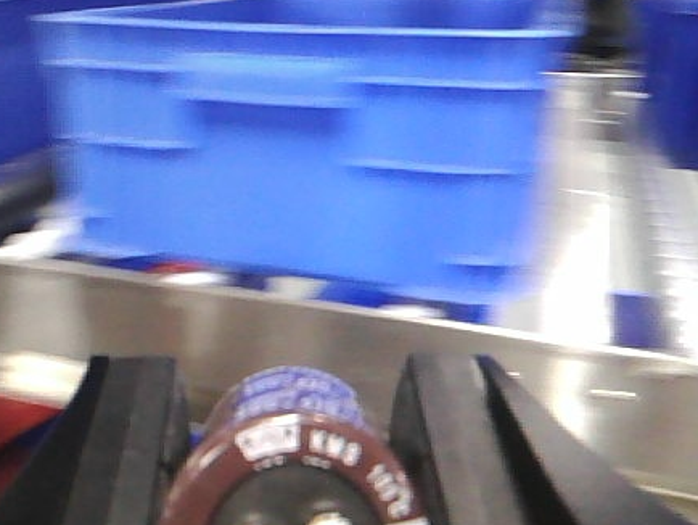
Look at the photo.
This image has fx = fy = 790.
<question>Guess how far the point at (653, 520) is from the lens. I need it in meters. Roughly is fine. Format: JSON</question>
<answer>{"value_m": 0.08}</answer>
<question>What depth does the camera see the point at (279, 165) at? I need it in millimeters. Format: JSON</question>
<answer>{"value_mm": 474}</answer>
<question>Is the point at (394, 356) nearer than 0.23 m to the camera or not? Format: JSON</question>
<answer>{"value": false}</answer>
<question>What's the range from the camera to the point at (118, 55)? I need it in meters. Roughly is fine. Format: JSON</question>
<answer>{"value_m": 0.48}</answer>
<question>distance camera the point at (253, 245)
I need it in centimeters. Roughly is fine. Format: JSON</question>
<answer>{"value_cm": 51}</answer>
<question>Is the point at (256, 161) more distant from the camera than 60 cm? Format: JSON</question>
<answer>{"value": false}</answer>
